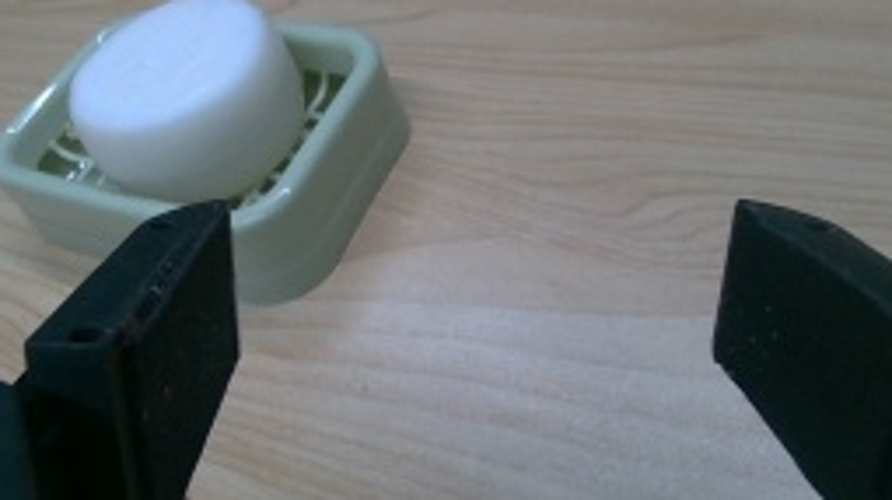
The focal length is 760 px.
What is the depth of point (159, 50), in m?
0.222
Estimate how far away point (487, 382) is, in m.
0.188
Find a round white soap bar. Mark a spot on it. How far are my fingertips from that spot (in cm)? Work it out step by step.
Where the fingertips would meet: pixel (474, 282), depth ≈ 11.2 cm
Round white soap bar: pixel (187, 89), depth ≈ 20.8 cm
Ahead = object depth - fingertip depth = 20.8 - 11.2 = 9.6 cm
Right of the fingertips ≈ -7.1 cm
Down from the fingertips ≈ -4.6 cm
Straight-line distance = sqrt(ahead^2 + right^2 + down^2) = sqrt(9.6^2 + (-7.1)^2 + (-4.6)^2) = 12.8 cm
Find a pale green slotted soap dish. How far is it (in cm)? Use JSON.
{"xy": [351, 180], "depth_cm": 22.2}
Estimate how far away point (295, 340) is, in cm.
20.9
